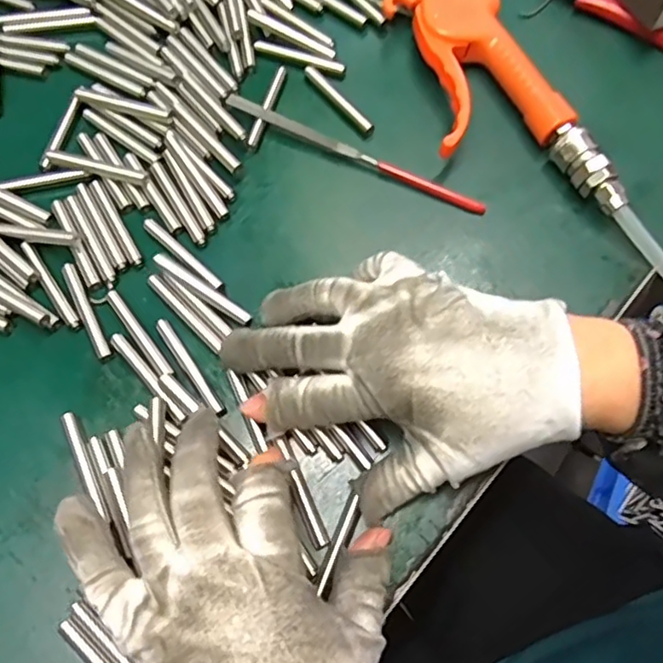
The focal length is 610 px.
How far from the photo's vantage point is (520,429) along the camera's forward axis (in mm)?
252

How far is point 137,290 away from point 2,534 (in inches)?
5.27

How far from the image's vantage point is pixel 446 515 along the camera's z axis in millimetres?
286

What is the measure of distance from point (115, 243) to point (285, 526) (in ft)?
0.604

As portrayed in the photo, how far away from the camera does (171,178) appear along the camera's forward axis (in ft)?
1.135

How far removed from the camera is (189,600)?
0.229m

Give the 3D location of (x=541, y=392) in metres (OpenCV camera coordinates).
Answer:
(0.085, 0.025, 0.249)

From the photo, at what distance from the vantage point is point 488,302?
0.940 feet

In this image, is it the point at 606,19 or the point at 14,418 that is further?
the point at 606,19

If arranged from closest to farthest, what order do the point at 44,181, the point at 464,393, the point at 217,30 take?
1. the point at 464,393
2. the point at 44,181
3. the point at 217,30

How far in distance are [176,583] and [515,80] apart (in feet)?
1.033

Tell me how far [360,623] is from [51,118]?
0.330 meters

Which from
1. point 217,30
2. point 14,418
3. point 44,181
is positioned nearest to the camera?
point 14,418

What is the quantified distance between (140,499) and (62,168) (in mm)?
204

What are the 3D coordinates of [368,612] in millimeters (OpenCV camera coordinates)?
(15, 113, 247)

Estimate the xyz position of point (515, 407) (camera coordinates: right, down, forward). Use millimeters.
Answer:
(75, 31, 250)

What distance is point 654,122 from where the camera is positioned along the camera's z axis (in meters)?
0.368

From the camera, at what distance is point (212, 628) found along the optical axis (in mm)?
221

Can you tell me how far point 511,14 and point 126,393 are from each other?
0.329 meters

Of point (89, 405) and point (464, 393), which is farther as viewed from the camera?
point (89, 405)

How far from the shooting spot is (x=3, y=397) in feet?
1.021

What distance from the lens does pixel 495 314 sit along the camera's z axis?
275 millimetres
